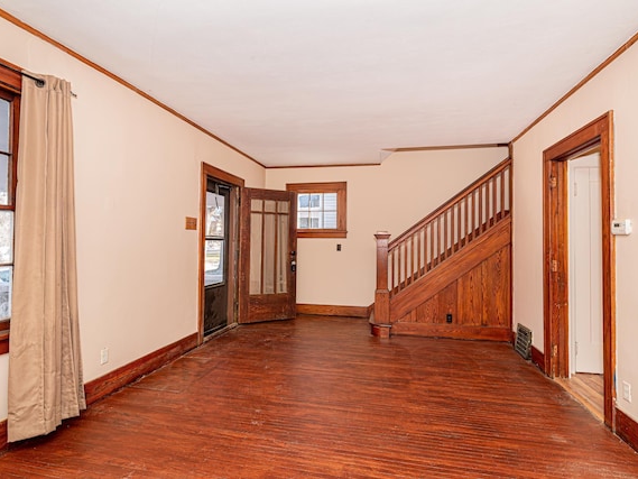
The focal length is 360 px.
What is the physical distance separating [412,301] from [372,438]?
273 cm

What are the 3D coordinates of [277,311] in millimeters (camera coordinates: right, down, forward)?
(-656, 1137, 5767)

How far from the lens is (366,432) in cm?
246

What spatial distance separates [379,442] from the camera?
2.34m

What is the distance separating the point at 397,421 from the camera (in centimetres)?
261

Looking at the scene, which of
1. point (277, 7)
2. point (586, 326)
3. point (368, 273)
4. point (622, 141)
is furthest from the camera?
point (368, 273)

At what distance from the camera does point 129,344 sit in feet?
10.6

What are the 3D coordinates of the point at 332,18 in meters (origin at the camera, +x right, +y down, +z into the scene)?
(0.08, -1.31, 2.16)

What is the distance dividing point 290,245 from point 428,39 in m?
4.01

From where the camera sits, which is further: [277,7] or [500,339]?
[500,339]

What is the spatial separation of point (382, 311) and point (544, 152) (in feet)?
8.75

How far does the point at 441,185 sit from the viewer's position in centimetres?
580

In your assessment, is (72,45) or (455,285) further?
(455,285)

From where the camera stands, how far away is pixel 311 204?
6465mm

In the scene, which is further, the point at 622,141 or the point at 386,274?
the point at 386,274

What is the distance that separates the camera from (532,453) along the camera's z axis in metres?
2.22

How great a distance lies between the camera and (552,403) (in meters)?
2.92

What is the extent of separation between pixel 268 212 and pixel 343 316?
2167mm

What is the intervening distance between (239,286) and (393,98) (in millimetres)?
3440

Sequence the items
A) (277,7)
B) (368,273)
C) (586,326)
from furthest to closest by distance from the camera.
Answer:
(368,273), (586,326), (277,7)

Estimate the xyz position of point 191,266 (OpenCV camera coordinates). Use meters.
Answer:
(-1.48, 0.31, 4.23)

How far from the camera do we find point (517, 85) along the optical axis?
3.09m

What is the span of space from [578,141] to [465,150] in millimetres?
2769
